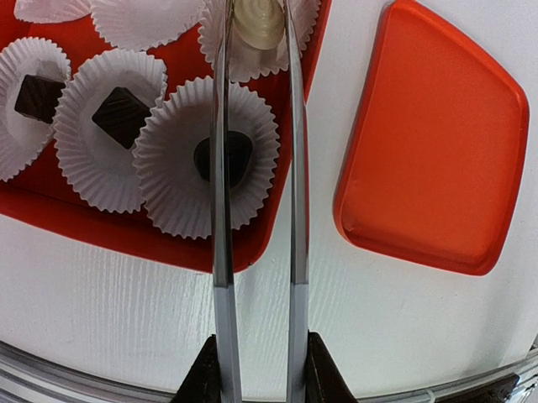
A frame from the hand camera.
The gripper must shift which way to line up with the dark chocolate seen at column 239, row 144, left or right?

left

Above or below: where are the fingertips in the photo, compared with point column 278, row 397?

above

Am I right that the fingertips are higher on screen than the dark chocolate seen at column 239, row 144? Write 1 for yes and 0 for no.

0

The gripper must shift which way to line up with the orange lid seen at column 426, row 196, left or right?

right

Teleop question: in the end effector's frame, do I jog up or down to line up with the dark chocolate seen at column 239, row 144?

up

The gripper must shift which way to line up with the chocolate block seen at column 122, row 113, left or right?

left

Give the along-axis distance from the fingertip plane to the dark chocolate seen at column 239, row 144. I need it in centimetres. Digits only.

9.2

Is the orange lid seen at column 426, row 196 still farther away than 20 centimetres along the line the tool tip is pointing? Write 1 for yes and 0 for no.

0

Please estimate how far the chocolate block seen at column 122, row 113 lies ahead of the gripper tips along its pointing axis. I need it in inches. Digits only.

3.3

